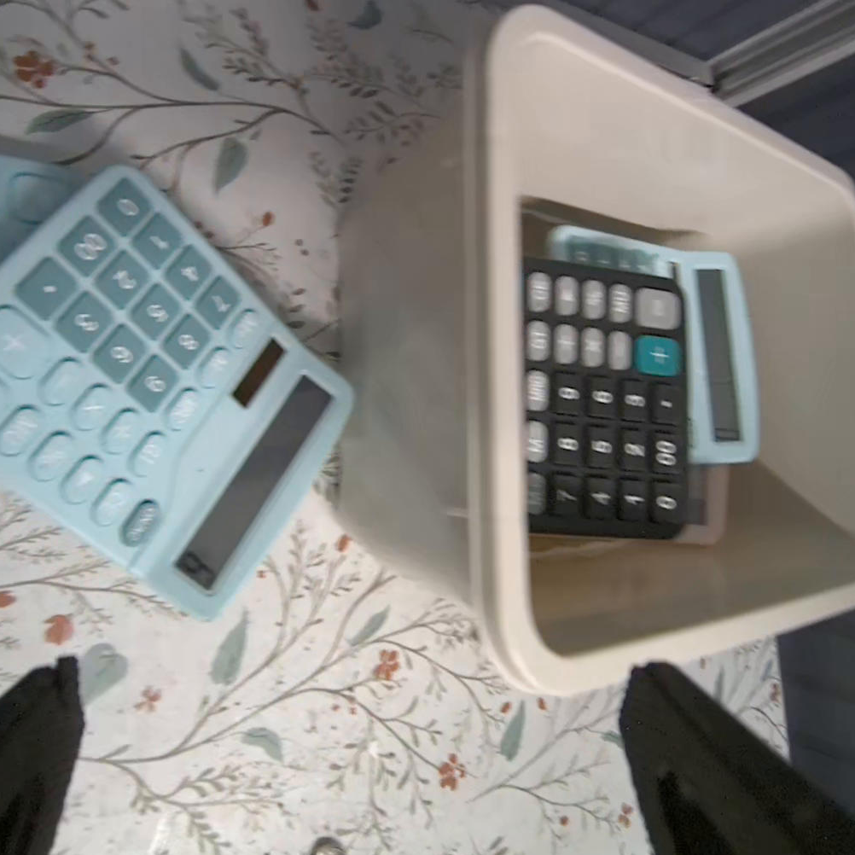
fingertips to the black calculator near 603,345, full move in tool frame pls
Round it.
Shift 5in to the right, 1in down and 7in forward.
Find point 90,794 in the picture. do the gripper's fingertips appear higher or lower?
In the picture, the gripper's fingertips appear higher than point 90,794.
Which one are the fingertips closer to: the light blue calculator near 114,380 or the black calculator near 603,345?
The light blue calculator, it's closer.
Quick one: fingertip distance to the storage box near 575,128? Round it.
The gap is 9in.
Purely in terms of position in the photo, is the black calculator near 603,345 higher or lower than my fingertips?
The black calculator near 603,345 is higher in the photo.
